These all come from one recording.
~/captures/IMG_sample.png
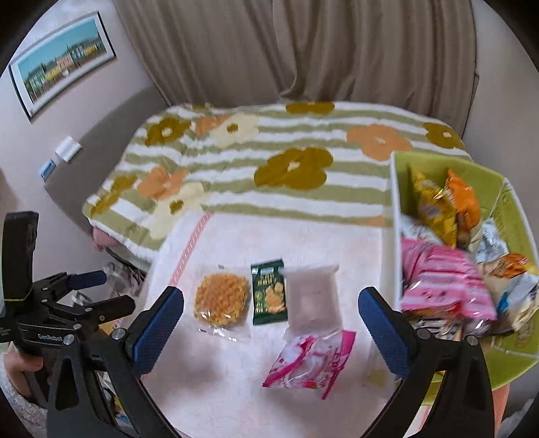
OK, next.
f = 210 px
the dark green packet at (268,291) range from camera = 29.1 centimeters
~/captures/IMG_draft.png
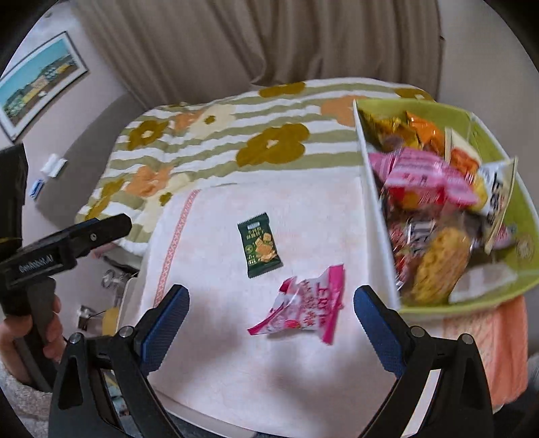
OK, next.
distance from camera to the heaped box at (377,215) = 15.4 centimeters
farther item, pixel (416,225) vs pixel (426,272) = pixel (416,225)
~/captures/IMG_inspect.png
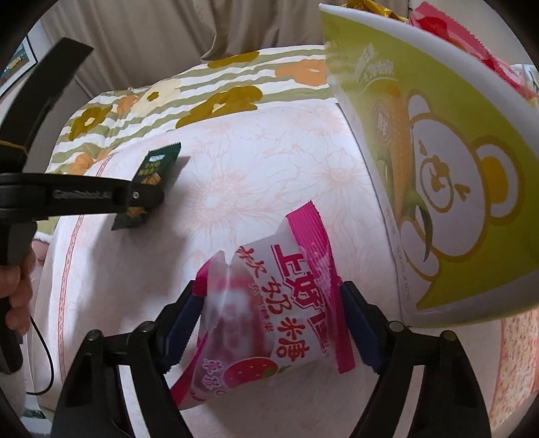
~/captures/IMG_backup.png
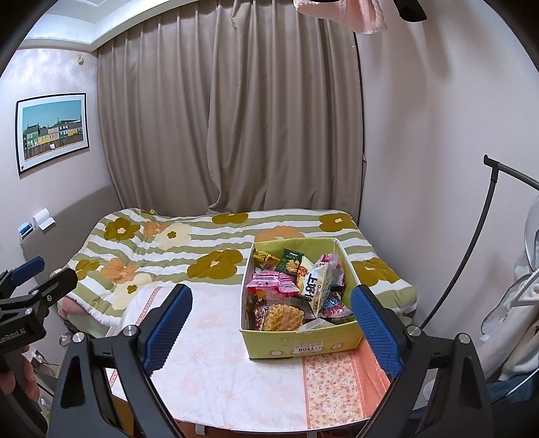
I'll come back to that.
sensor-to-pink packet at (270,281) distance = 43.2 centimeters
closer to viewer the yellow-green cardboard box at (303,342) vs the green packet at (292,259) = the yellow-green cardboard box
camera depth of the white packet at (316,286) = 41.2 centimeters
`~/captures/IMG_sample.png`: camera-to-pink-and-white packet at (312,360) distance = 18.5 centimeters
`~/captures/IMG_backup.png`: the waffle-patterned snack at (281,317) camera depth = 38.7 centimeters
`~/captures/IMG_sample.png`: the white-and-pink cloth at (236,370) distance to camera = 23.6 centimeters
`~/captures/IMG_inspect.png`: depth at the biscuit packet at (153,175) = 15.8 centimeters
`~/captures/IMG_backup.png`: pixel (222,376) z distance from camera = 35.0 centimeters
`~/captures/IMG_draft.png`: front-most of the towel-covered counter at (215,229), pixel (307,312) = pixel (307,312)
